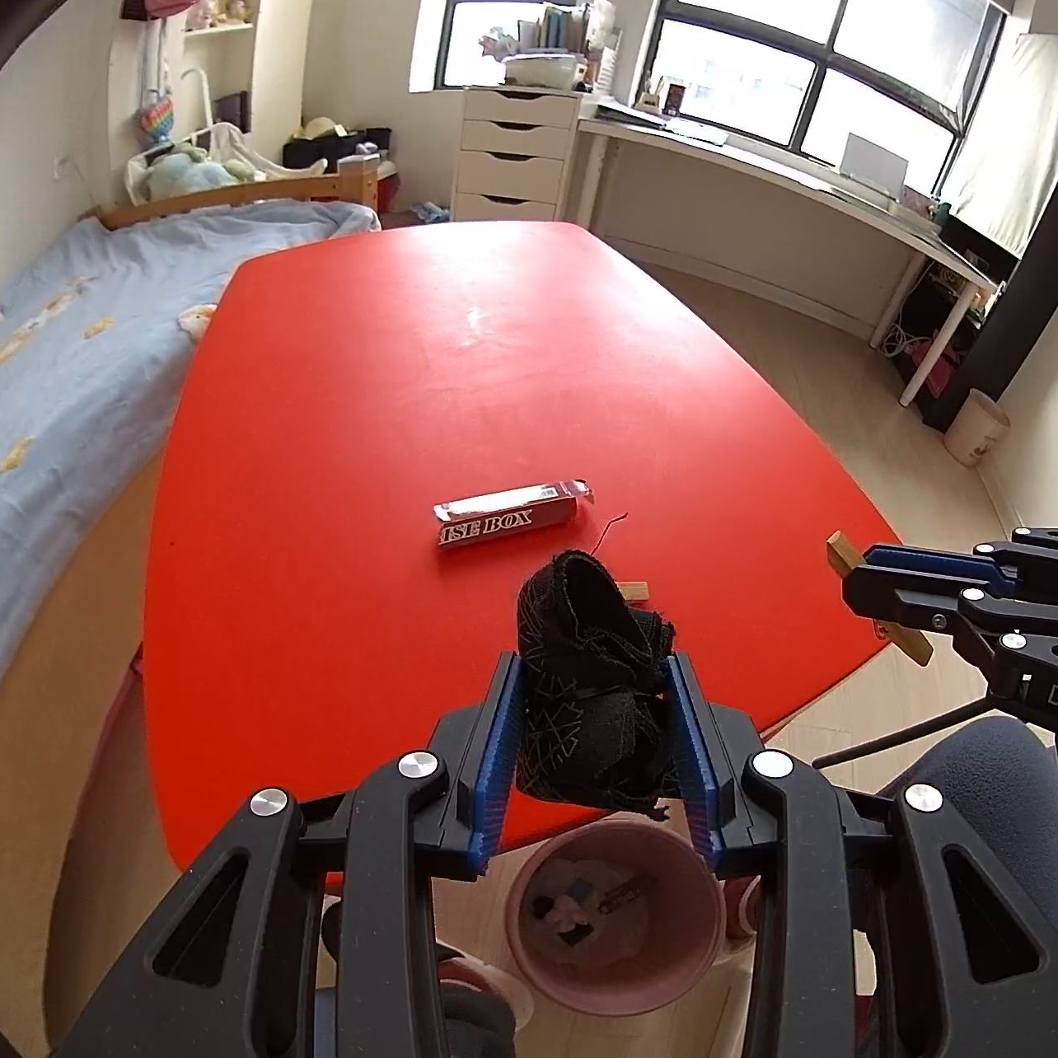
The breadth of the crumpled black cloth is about 3.1 cm.
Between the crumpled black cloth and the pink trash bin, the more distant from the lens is the pink trash bin.
